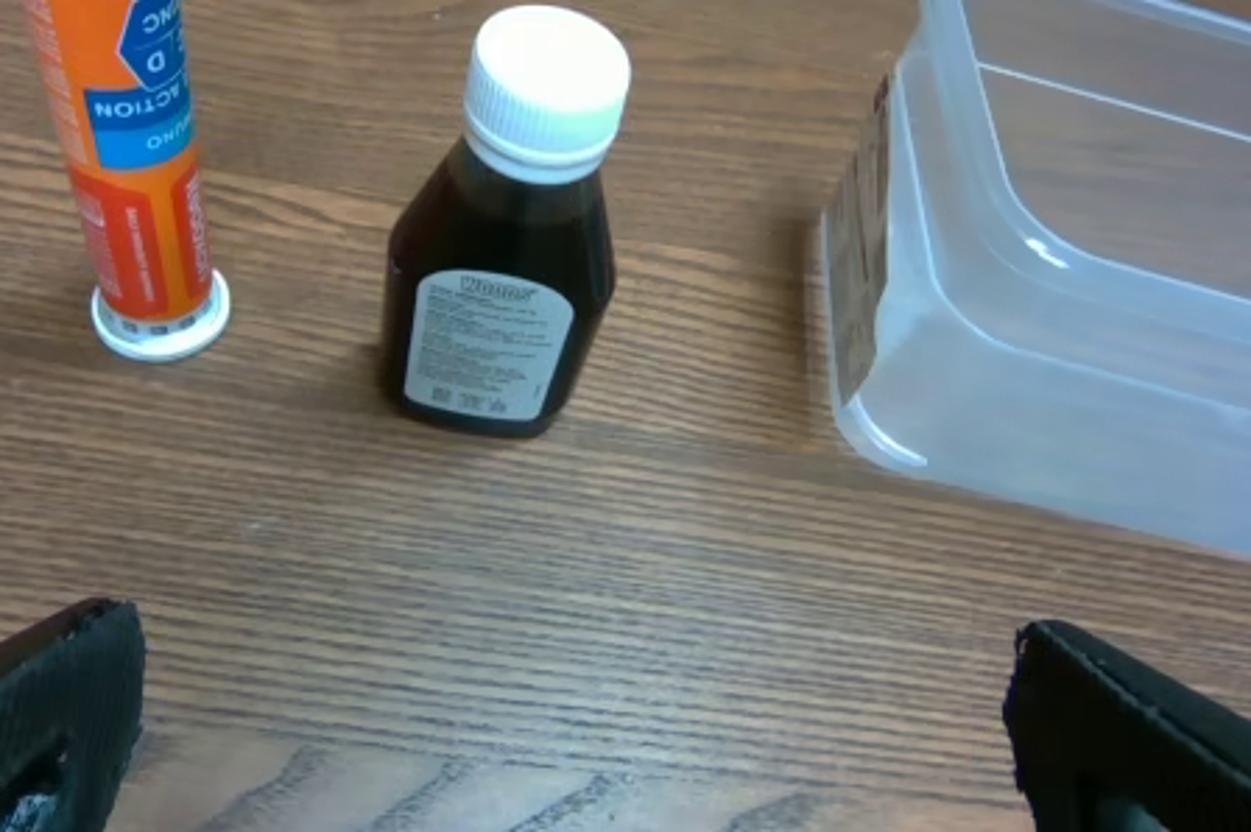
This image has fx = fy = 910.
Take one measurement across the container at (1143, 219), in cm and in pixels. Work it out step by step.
Actual span ~ 15.0 cm
Edge pixels: (1114, 523), (1239, 24)
Apparent span = sqrt((1239 - 1114)**2 + (523 - 24)**2) = 514 px
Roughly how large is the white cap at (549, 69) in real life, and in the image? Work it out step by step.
Actual span ~ 3.4 cm
Edge pixels: (528, 179), (562, 9)
Apparent span = sqrt((562 - 528)**2 + (179 - 9)**2) = 173 px
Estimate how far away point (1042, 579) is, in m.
0.255
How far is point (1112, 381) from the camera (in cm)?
21.6
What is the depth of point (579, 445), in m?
0.248
